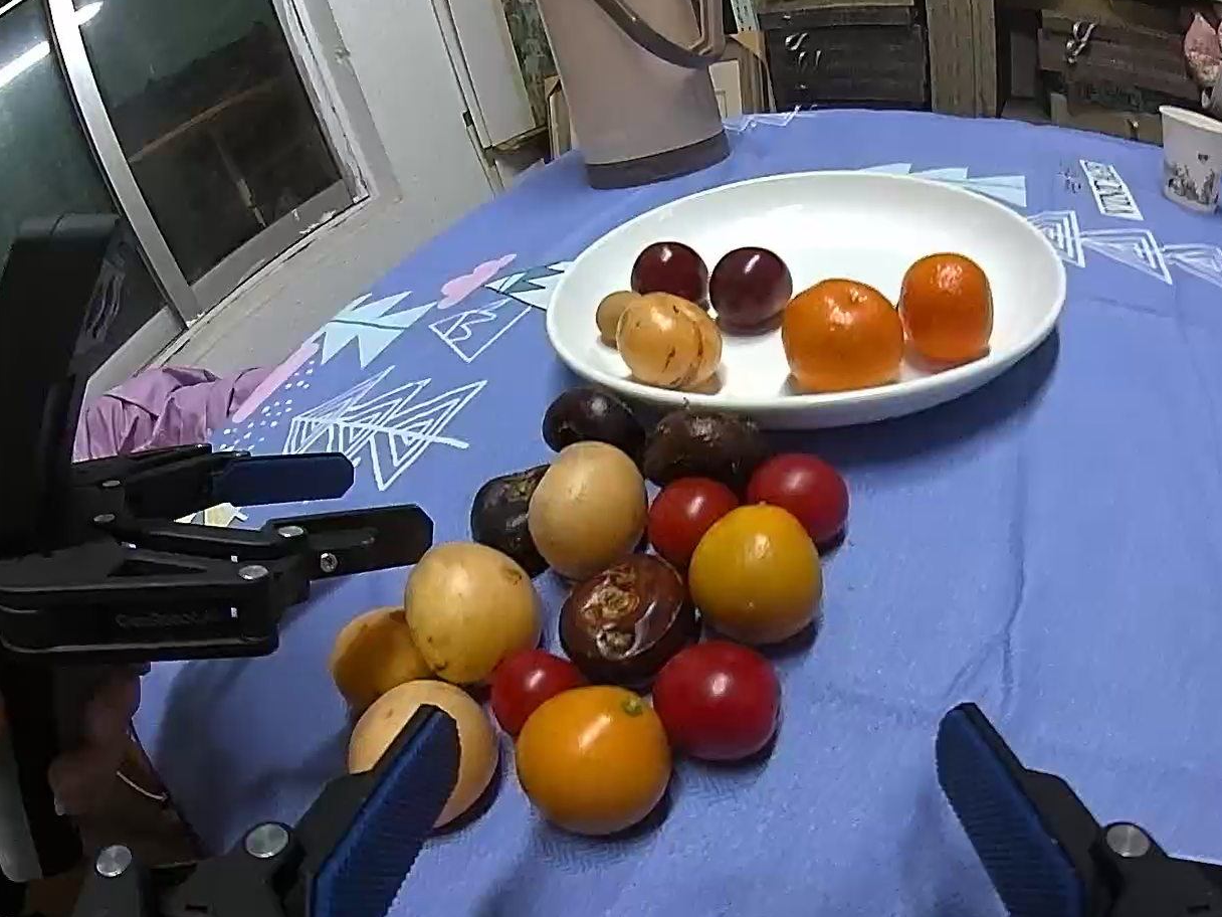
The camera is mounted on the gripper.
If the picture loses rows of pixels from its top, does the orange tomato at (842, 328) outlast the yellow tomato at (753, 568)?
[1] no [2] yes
1
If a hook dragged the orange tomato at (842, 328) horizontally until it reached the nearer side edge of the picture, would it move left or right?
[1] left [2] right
2
